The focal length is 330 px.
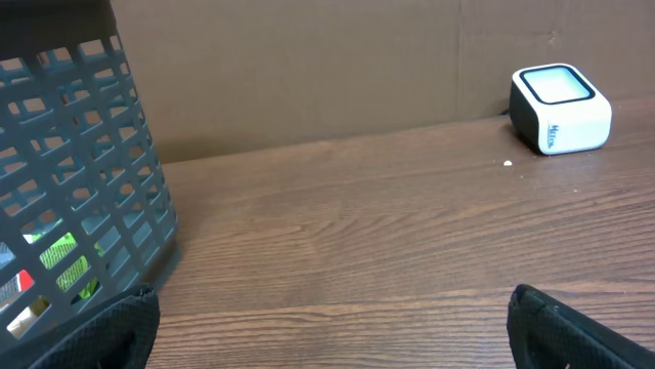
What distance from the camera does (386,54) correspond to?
0.560 meters

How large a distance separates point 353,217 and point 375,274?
3.82 inches

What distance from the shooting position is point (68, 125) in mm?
250

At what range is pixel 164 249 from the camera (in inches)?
14.78

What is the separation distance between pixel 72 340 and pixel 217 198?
1.544ft

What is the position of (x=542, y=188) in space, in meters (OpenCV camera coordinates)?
(0.255, 0.003, 0.393)

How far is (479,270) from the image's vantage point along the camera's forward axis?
308 mm

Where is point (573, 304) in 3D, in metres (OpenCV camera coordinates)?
(0.194, 0.095, 0.262)

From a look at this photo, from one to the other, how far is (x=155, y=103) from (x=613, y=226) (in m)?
0.716

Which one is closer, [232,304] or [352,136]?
[232,304]

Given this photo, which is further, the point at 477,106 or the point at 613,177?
the point at 477,106

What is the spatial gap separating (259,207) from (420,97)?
34.3cm

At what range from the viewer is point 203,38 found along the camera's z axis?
0.570 metres

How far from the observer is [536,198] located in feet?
1.249

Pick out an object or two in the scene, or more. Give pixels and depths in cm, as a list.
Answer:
- cardboard wall (306,62): 57.6 cm

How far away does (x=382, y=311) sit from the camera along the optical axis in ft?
0.951

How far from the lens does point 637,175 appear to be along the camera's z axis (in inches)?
15.07
